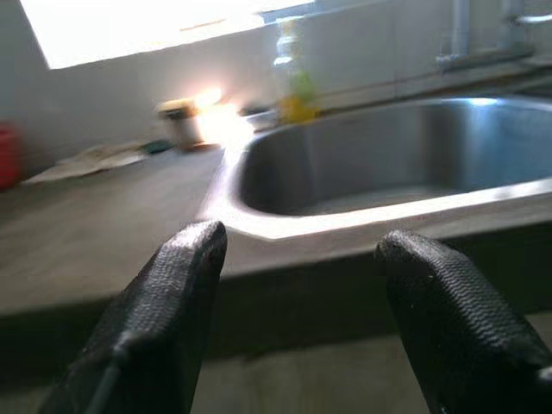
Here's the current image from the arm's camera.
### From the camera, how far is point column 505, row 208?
24.2 centimetres

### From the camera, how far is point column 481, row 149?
61.5 centimetres

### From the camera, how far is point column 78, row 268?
29.6 centimetres

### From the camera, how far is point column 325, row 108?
75.7 centimetres

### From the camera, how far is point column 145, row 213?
39.2 centimetres

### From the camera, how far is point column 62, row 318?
24.4 centimetres

